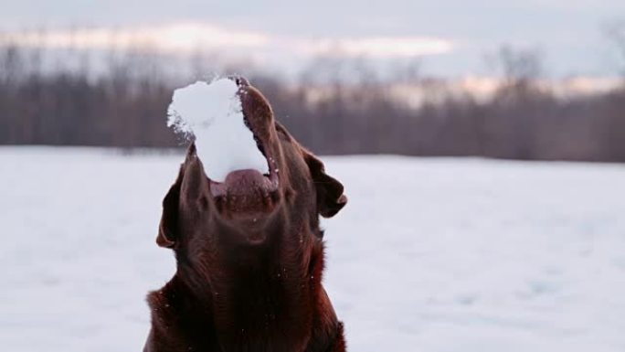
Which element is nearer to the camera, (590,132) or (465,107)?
(590,132)

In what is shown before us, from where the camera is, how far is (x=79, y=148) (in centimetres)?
5566

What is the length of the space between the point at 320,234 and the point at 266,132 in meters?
0.74

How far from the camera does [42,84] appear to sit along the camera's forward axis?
6297cm

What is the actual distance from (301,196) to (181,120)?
610mm

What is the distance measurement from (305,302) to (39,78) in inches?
2537

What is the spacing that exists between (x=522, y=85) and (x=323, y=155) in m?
19.4

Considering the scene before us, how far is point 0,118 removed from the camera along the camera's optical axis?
6066 cm

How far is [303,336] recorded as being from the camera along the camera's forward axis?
2.76 m

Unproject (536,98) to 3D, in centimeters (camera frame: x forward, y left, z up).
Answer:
(6225, -1806, 625)

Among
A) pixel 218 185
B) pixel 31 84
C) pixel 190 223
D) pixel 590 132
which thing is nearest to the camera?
pixel 218 185

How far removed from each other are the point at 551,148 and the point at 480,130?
7.53 m

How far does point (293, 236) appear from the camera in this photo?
2645 mm

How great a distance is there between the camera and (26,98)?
203 ft

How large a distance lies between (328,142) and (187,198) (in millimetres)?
61916

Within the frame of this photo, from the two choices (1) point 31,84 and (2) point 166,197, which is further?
(1) point 31,84

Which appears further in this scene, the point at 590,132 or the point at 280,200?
the point at 590,132

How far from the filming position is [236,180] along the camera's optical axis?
83.1 inches

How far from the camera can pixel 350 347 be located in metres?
5.41

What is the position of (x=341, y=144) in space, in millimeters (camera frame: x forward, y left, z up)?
(64188, -2390, 2580)

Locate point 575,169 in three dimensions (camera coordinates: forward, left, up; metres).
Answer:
(28.39, -9.65, 0.23)

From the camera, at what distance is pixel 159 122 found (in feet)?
184

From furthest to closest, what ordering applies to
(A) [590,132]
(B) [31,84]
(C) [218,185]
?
(B) [31,84] → (A) [590,132] → (C) [218,185]
